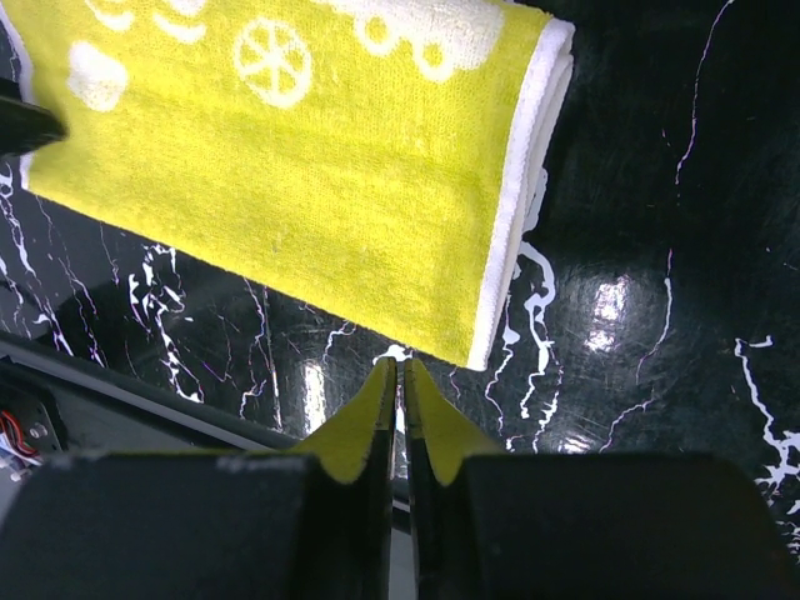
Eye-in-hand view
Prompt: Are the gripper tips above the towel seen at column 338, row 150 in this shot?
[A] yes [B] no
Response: B

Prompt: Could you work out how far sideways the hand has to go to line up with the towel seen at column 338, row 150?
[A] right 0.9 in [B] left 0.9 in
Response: B

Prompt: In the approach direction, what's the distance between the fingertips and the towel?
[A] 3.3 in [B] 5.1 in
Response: A

